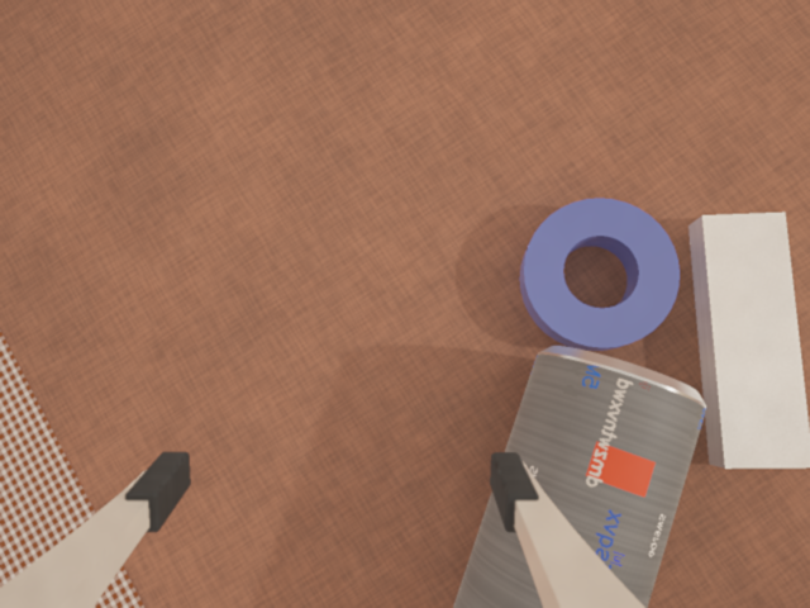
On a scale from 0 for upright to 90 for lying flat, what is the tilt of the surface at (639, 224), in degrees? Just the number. 90
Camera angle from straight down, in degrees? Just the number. 10
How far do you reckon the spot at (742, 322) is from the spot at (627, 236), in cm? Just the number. 6
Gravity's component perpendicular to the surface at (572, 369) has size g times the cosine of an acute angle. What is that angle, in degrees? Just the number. 42
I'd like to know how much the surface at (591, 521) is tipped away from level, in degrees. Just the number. 2
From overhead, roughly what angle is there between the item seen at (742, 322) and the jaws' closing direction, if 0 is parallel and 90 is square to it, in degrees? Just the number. 89
